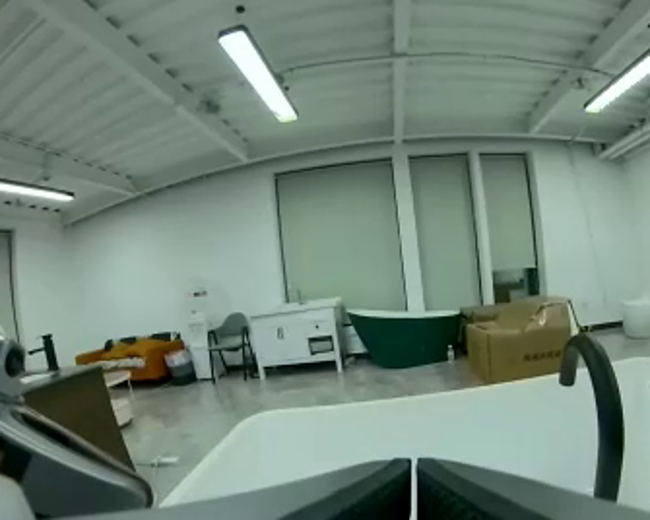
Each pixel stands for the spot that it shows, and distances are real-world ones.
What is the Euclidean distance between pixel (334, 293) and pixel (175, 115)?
Estimated: 2.60m.

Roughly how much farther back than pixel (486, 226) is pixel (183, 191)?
0.88m farther.

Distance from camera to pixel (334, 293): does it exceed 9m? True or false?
false

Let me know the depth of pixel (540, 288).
Depth: 3.07m.

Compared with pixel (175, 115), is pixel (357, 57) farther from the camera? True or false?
false

